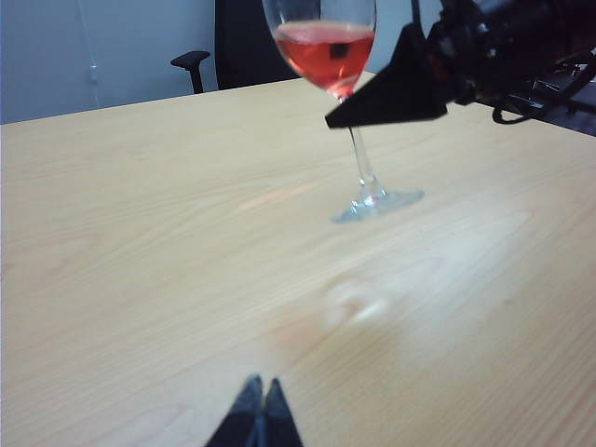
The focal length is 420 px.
Operator: how much deeper in the frame is the surface at (206, 62) than the surface at (524, 394)
Robot: Roughly 169.9cm
Operator: how much deeper in the frame is the surface at (6, 231) than the surface at (115, 357)
Robot: Roughly 11.4cm
Operator: Depth of the surface at (580, 197) minus depth of the surface at (54, 213)?
Robot: Roughly 6.4cm
Operator: Quick check: how far is the surface at (524, 394) from the surface at (179, 216)?
Robot: Roughly 32.5cm
Operator: Is the surface at (179, 216) more distant from the camera than 70cm?
Robot: No
Operator: Determine the distance from the surface at (580, 197) to the surface at (6, 231).
Robot: Roughly 59.3cm
